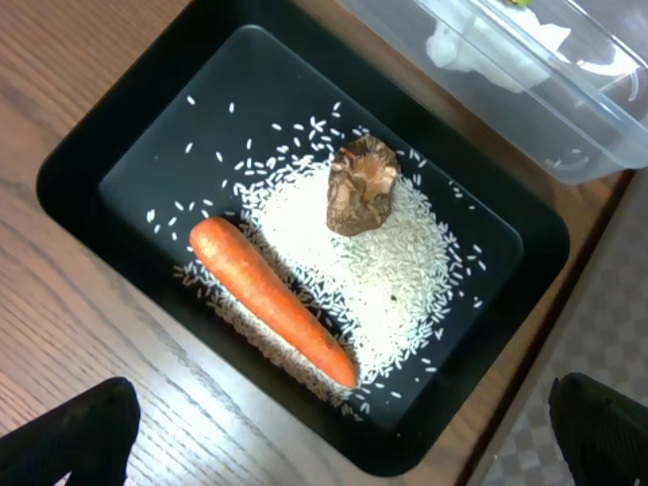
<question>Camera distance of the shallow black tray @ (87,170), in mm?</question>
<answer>280 mm</answer>
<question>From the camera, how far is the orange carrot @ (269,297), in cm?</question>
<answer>26.1 cm</answer>
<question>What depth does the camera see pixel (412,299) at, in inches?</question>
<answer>11.2 in</answer>
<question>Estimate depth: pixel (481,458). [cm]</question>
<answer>27.7 cm</answer>
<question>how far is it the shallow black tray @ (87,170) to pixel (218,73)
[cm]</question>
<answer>10.5 cm</answer>
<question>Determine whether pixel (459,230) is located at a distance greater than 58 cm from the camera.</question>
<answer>no</answer>
